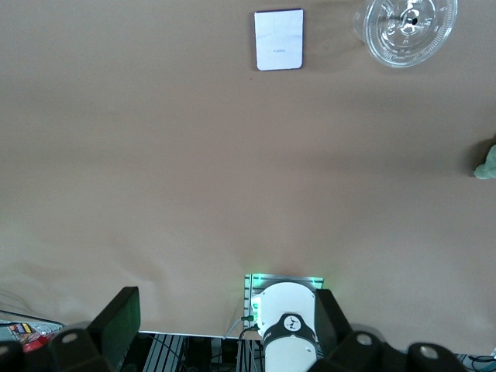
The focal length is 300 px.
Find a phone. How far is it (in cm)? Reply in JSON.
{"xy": [279, 39], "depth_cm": 48.0}
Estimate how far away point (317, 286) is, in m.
0.76
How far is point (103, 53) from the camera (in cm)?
50.6
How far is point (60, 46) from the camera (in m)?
0.51
